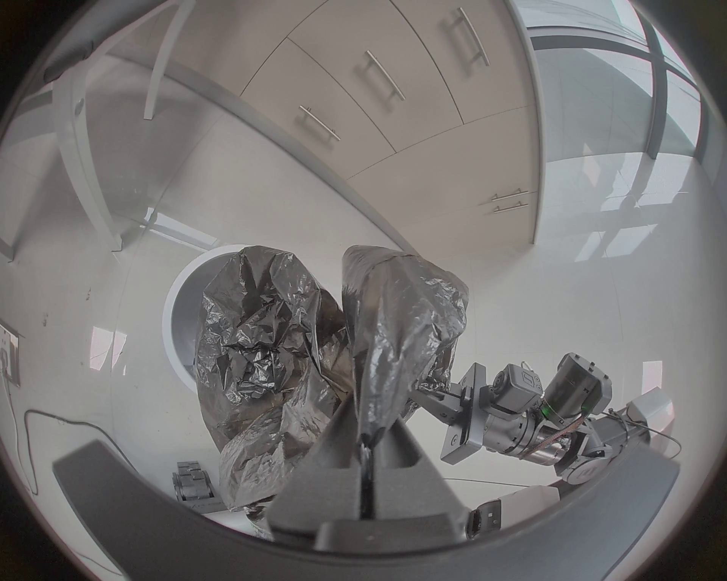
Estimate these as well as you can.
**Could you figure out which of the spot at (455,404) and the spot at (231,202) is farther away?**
The spot at (231,202)

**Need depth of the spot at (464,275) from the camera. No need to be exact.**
Roughly 107 cm

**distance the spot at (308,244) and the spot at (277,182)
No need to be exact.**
Roughly 24 cm

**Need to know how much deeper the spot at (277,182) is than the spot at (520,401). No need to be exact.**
Roughly 44 cm

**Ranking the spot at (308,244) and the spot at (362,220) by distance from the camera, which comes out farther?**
The spot at (362,220)

